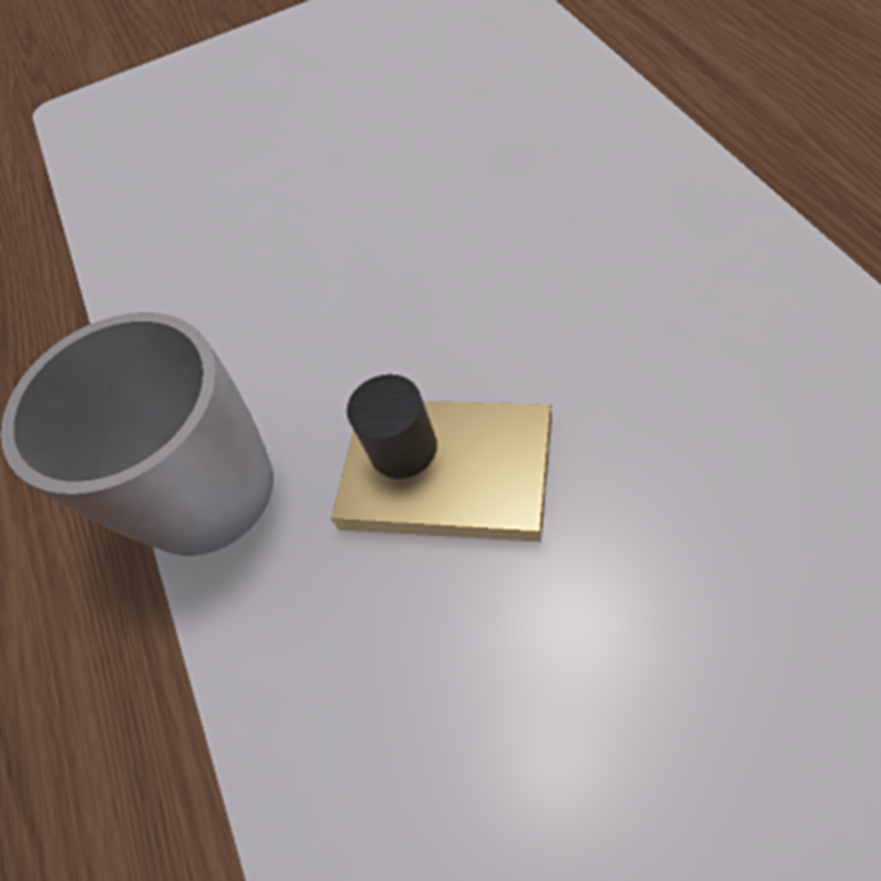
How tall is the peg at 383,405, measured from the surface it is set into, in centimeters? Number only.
2.9
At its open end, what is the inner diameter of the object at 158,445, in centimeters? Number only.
6.0
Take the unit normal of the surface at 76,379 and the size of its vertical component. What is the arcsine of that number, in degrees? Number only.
3
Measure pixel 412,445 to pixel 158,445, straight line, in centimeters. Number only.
10.9
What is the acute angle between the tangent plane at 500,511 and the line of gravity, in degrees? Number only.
90
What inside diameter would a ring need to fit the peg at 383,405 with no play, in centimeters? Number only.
2.6
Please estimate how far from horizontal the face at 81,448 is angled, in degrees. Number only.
84
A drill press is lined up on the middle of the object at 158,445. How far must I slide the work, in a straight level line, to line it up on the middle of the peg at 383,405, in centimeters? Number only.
8.0
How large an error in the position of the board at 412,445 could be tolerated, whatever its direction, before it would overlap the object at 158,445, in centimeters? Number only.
2.8
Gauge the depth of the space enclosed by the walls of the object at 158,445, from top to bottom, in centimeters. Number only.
6.1
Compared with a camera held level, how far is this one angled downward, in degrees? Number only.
57
